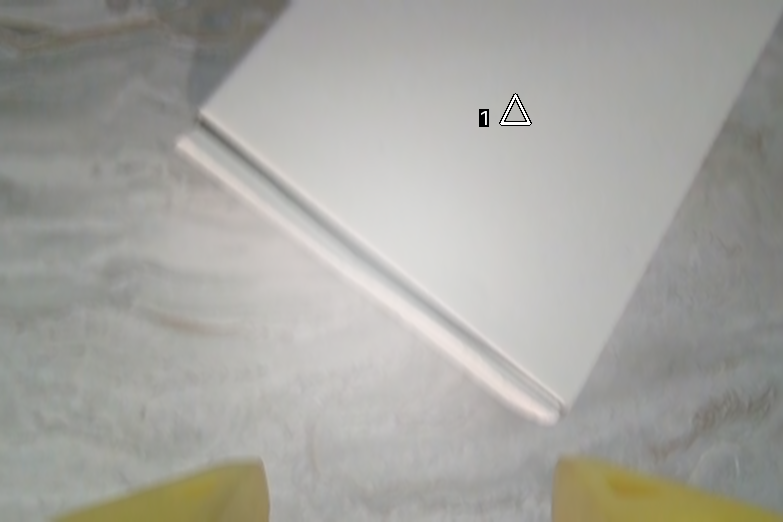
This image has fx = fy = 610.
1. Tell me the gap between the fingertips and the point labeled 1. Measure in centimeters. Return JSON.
{"result_cm": 11.0}
